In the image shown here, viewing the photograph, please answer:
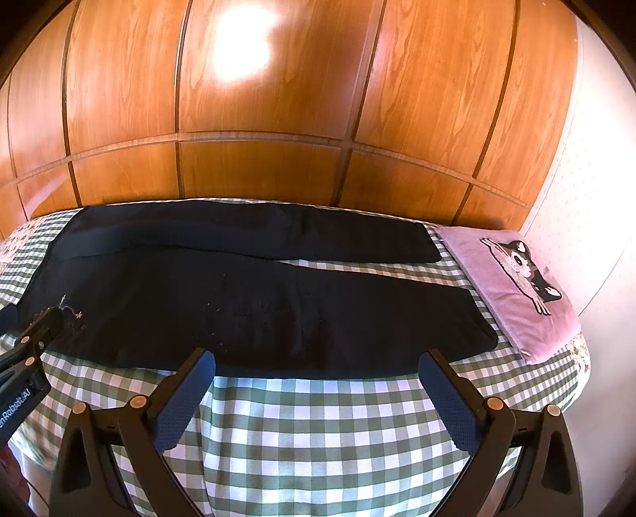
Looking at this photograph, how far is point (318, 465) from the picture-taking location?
0.171m

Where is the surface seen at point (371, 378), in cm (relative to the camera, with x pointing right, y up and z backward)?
(6.2, -11.3, -25.1)

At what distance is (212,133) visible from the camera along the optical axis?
428mm

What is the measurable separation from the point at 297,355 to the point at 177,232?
266 mm

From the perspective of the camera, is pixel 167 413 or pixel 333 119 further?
pixel 333 119

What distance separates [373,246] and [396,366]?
0.233 meters

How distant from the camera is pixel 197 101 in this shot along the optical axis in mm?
369

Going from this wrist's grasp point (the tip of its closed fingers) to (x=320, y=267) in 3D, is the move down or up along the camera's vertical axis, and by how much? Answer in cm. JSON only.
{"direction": "up", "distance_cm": 5.1}

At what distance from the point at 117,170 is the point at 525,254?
1.051 meters

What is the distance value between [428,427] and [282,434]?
156 millimetres

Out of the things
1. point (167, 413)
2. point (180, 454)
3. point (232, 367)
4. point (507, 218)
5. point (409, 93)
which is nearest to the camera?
point (167, 413)

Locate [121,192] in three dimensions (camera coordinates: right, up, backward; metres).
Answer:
(-0.504, 0.219, -0.455)

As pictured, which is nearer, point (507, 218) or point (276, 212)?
point (276, 212)

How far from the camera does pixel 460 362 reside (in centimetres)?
28.4

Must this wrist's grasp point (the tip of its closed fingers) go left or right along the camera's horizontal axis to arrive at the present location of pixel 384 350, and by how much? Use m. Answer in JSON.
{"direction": "right", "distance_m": 0.078}

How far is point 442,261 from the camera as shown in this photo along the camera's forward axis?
0.472 meters

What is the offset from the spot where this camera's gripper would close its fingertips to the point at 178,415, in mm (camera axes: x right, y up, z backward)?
(-50, -13, 62)

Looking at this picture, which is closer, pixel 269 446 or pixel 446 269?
pixel 269 446

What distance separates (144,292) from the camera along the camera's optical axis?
273mm

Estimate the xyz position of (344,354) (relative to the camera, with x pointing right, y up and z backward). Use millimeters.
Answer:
(30, -85, -260)

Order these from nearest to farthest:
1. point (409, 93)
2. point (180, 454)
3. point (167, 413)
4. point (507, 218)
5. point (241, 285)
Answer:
point (167, 413), point (180, 454), point (241, 285), point (409, 93), point (507, 218)

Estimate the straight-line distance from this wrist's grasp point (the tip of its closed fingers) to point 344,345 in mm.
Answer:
149

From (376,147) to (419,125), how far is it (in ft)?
0.411

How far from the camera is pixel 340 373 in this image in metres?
0.241

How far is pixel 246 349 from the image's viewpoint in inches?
9.66

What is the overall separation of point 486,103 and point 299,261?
633 mm

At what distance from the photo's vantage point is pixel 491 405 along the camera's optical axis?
0.059 m
